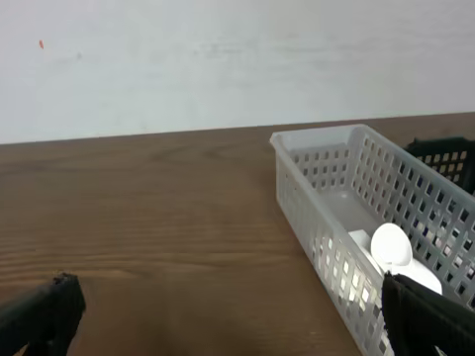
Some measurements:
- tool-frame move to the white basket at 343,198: 15.2 centimeters right, then 13.6 centimeters down, then 29.6 centimeters forward
